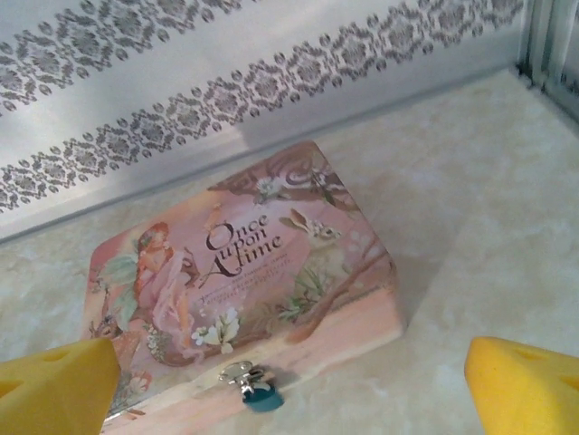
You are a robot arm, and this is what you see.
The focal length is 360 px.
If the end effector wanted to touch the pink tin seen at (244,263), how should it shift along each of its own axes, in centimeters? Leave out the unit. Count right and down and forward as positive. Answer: (-3.4, 7.4, 16.2)
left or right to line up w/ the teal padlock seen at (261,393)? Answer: left
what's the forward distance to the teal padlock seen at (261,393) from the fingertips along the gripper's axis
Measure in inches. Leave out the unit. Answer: 4.1
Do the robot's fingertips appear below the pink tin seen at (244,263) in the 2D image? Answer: yes
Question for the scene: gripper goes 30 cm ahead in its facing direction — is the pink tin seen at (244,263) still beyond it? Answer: no
